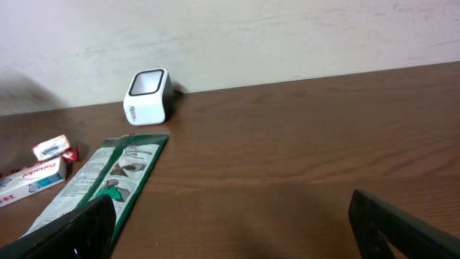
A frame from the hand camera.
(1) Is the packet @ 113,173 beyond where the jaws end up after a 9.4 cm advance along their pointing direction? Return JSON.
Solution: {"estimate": true}
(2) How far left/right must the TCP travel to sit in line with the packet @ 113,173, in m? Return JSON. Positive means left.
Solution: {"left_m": 0.178}
